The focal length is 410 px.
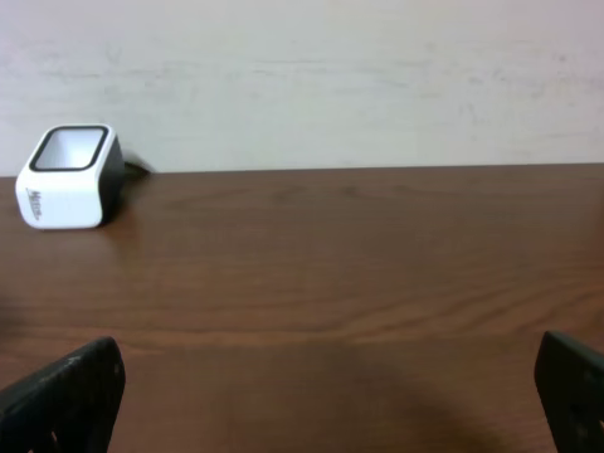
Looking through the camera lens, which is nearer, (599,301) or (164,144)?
(599,301)

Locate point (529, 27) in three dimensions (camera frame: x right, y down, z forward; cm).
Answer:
(29.1, -25.6, 50.4)

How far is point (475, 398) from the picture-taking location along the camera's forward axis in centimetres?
26.6

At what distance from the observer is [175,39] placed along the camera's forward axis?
512 mm

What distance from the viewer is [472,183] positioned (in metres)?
0.547

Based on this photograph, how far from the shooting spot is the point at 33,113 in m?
0.557

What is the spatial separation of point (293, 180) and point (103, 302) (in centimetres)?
29.1

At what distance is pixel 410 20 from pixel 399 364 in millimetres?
418

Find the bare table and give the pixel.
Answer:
(363, 277)

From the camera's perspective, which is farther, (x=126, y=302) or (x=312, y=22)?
(x=312, y=22)

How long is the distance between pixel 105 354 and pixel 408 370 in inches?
9.54

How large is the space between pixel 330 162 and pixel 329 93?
99 mm

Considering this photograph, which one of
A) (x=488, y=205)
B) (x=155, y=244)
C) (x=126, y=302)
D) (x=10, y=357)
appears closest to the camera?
(x=10, y=357)

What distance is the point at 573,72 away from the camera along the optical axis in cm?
53.2

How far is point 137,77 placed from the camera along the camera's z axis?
1.755ft

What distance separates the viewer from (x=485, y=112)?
0.559m

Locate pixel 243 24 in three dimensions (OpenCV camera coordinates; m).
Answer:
(-0.072, -0.249, 0.504)

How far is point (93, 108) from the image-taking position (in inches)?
21.83
